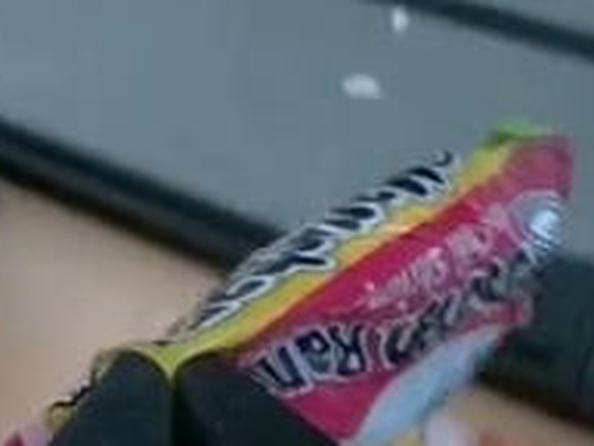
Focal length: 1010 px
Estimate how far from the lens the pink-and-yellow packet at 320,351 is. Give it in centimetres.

12.2 centimetres

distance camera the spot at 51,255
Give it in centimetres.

40.4 centimetres

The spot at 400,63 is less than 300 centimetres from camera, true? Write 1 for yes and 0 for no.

1

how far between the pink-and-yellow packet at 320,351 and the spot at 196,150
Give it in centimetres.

146.7 centimetres

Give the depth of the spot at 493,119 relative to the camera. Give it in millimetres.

1641 millimetres

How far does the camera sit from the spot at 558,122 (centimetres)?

163.9 centimetres

